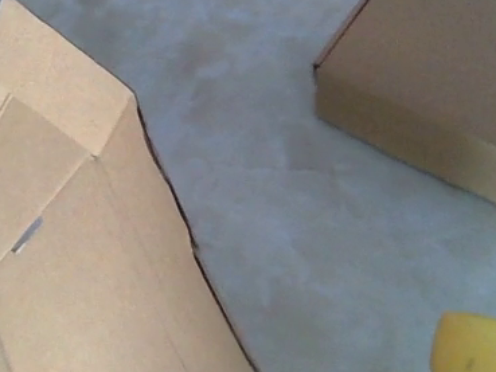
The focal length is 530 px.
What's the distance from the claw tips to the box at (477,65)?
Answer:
10.7 inches
